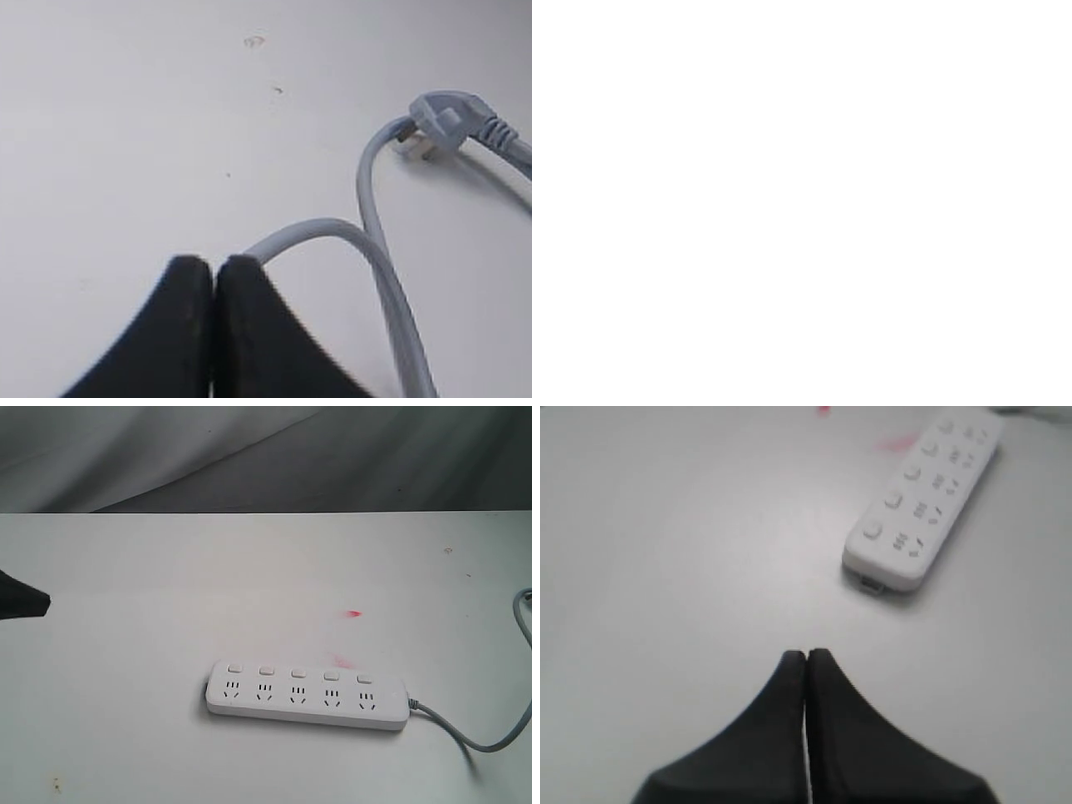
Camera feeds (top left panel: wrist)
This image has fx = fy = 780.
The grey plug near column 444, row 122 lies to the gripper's right.
